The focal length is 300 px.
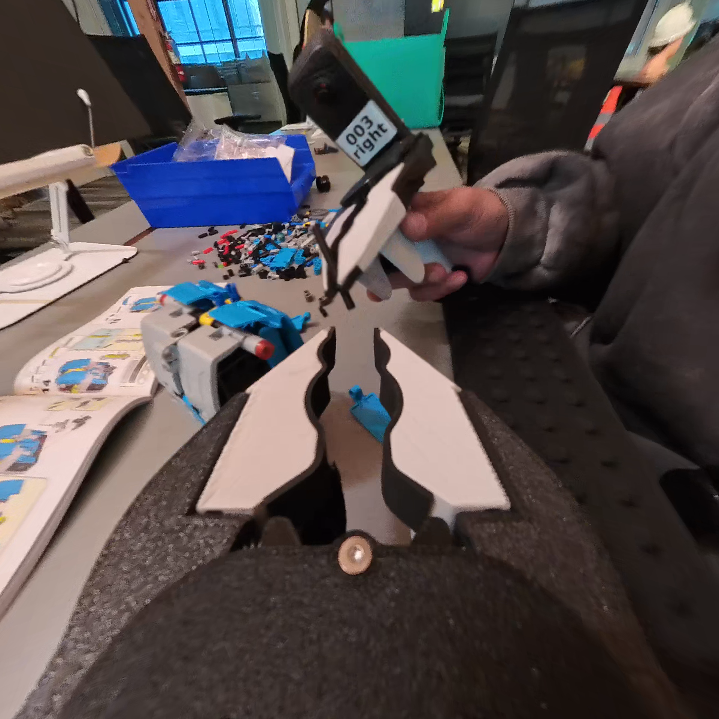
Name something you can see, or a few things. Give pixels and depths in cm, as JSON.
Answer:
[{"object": "pin", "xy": [347, 301], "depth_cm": 16.0}, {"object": "white stand", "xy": [36, 274], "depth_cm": 42.0}, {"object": "open instruction booklet", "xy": [58, 389], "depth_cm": 26.2}, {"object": "blue bin", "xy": [210, 190], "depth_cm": 49.9}, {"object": "grey table", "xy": [408, 322], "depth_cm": 31.1}]

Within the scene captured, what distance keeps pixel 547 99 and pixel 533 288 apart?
4.005 ft

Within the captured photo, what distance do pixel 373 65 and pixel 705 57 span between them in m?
1.222

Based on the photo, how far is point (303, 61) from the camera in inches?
7.67

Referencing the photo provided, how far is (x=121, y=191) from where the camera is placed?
10.458ft

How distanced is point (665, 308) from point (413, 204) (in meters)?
0.167

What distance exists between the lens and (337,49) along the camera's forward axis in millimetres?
192

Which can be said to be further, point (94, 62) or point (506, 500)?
point (94, 62)

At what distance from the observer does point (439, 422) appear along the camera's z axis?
0.273ft

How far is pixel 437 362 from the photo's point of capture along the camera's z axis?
0.267 meters

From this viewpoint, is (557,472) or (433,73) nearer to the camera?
(557,472)

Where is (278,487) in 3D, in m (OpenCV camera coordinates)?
(-0.018, 0.028, 0.066)

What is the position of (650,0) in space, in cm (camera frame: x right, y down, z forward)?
(370.9, -458.3, 384.8)

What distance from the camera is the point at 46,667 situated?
0.458 ft

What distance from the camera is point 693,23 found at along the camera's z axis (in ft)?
7.571

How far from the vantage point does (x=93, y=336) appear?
0.306m

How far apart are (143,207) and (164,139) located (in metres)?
1.218

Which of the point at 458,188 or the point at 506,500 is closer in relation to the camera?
the point at 506,500
